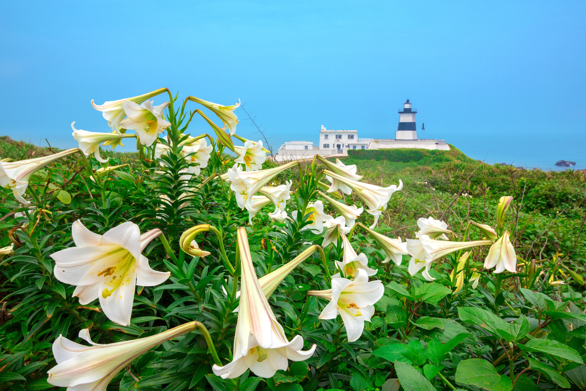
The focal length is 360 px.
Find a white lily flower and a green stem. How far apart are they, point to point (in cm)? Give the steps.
White lily flower: at (258, 329), depth ≈ 34.7 cm
Green stem: at (209, 342), depth ≈ 36.7 cm
Difference across the image ≈ 5.5 cm
Depth difference = 36.7 - 34.7 = 2.0 cm
Total distance = √(difference across the image² + depth difference²) = √(5.5² + 2.0²) = 5.9 cm
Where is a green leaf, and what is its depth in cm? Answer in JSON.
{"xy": [552, 349], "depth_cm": 45.2}
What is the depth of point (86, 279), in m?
0.41
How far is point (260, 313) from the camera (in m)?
0.36
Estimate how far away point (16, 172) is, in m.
0.64
